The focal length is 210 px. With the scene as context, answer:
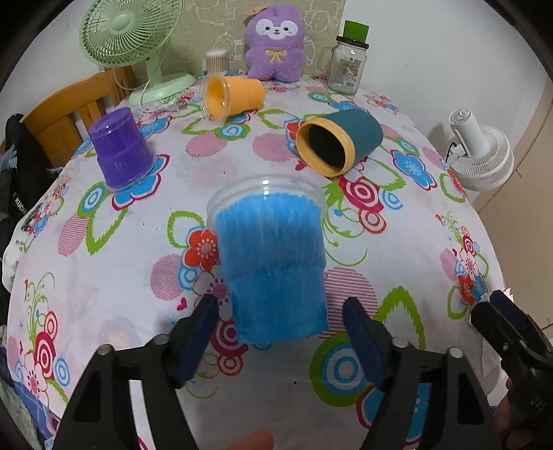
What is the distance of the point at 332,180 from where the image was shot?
8.55 inches

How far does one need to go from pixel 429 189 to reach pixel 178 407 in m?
0.33

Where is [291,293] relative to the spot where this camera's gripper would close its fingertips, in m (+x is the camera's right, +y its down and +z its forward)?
(0.006, -0.011, -0.035)

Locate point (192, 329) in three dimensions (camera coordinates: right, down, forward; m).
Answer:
(-0.037, 0.037, 0.080)

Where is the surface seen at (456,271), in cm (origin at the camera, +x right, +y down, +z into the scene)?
(19.7, 3.3, 17.2)

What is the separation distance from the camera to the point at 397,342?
7.0cm

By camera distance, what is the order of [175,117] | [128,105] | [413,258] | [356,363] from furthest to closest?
[128,105]
[175,117]
[413,258]
[356,363]

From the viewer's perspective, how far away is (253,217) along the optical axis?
0.10 meters

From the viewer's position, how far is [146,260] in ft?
0.51

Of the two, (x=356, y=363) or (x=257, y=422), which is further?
(x=356, y=363)

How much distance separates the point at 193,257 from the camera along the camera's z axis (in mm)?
161

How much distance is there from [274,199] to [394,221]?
6.11 inches

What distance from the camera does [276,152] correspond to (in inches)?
9.23

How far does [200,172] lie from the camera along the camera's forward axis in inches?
8.28

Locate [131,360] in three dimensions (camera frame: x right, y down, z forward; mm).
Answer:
(-59, 47, 59)

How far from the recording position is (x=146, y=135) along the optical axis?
25.2cm

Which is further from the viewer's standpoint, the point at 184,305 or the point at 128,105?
the point at 128,105

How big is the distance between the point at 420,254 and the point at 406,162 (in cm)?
16.1

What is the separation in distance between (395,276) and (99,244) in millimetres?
285

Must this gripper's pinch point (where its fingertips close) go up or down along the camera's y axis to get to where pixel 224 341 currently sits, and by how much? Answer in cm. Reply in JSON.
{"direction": "down", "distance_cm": 3.4}

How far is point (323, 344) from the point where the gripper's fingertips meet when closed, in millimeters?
50

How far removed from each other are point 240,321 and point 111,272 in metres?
0.14

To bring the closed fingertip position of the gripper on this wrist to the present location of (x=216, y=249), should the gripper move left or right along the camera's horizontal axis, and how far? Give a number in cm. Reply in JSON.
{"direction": "left", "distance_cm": 4.9}

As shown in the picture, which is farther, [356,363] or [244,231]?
[356,363]

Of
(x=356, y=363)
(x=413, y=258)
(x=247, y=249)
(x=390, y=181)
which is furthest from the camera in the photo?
(x=390, y=181)

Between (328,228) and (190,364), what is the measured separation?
0.15 meters

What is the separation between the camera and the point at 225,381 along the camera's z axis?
0.384 feet
